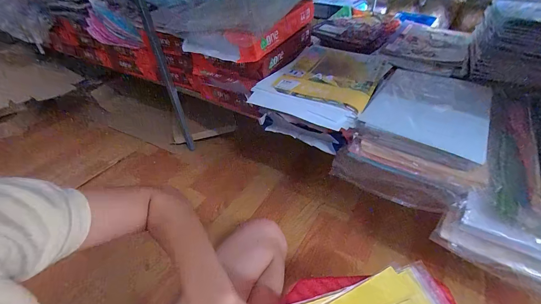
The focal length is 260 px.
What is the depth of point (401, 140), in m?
0.497
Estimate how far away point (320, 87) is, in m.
0.578
